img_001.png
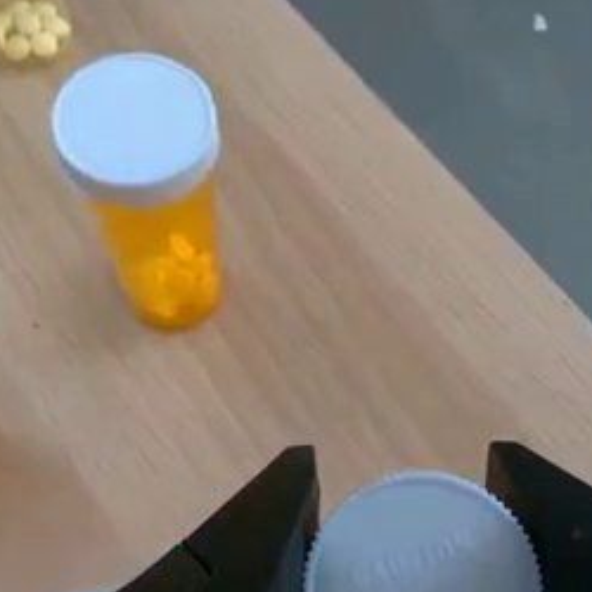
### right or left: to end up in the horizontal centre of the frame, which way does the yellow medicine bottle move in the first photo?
Right

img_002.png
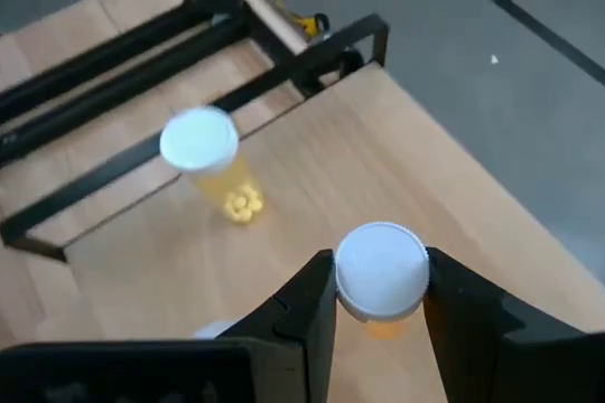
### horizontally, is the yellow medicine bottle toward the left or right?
Left

